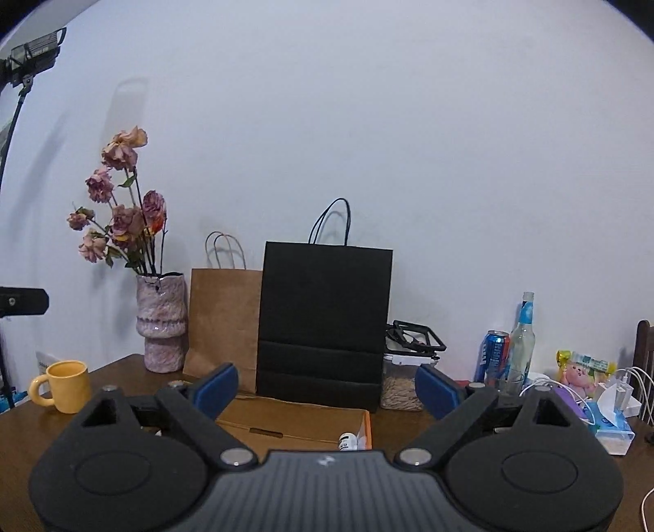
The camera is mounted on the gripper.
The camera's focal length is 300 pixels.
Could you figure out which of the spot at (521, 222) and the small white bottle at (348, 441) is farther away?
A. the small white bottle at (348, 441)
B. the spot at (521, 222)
B
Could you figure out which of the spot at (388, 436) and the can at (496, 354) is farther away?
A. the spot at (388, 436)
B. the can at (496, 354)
B
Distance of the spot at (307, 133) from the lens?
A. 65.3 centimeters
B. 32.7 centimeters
A
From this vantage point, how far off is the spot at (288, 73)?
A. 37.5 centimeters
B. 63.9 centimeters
B
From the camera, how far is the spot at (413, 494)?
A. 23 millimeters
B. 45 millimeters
B
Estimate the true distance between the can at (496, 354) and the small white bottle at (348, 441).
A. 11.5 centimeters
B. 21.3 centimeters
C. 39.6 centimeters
C
